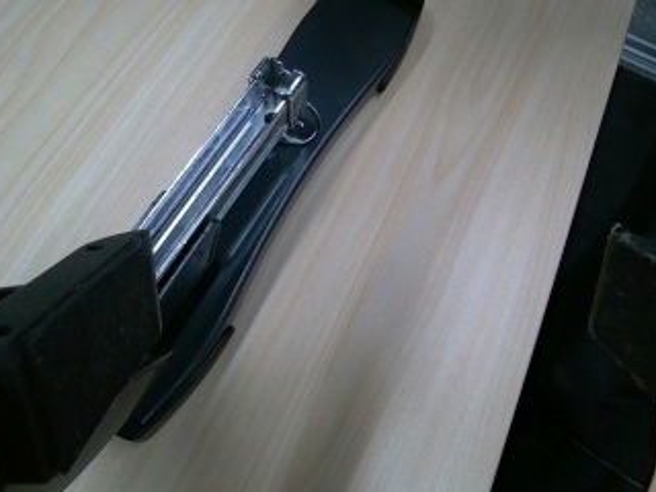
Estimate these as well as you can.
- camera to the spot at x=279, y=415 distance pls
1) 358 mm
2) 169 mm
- 2)
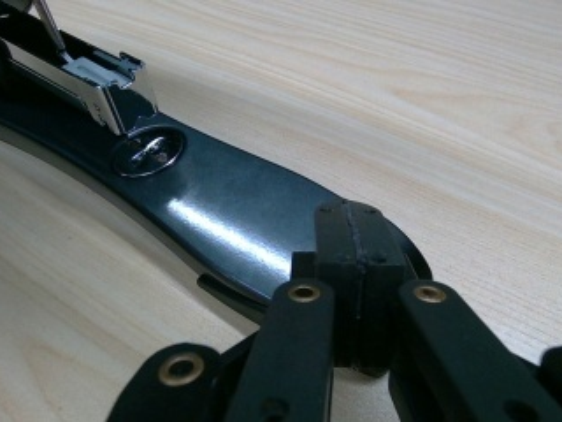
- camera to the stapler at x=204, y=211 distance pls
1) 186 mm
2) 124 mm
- 2)
